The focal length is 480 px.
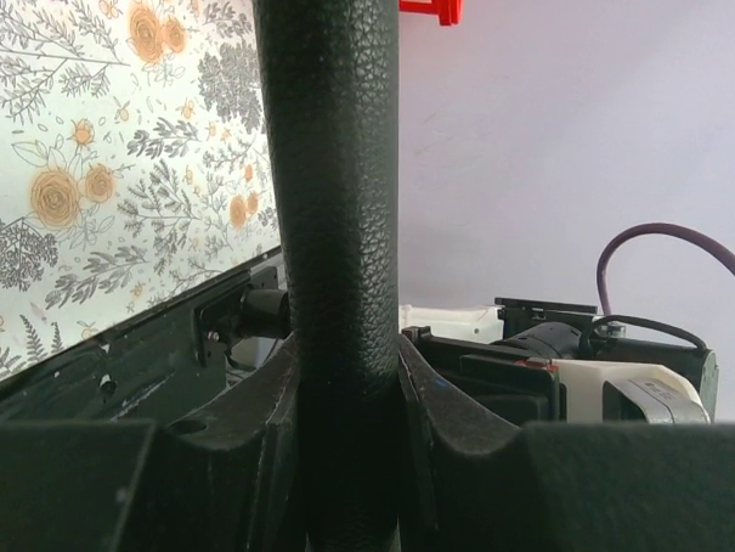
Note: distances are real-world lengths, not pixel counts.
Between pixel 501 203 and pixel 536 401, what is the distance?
0.62 meters

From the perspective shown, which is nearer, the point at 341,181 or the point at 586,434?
the point at 586,434

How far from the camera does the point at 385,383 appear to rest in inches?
3.76

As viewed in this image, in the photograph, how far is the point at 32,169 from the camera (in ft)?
1.01

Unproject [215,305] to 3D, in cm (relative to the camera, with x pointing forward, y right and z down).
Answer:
(53.2, -17.1, 3.4)

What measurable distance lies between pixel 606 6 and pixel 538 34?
94 millimetres

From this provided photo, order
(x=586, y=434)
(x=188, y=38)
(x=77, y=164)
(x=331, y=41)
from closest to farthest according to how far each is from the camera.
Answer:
(x=586, y=434), (x=331, y=41), (x=77, y=164), (x=188, y=38)

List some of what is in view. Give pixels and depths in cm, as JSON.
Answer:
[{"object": "case", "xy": [332, 168], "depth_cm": 7.5}]

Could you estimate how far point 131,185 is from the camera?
15.66 inches

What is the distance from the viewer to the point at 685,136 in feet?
2.30

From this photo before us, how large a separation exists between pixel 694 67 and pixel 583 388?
67.0 centimetres

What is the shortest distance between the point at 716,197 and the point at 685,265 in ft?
0.36

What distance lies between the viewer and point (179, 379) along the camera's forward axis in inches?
18.95

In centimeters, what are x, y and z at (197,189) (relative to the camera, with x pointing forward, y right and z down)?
(49.1, -17.7, -9.0)

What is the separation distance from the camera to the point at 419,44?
0.73m

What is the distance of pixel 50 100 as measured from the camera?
316mm

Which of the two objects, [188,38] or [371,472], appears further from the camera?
[188,38]

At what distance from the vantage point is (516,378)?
0.23 metres
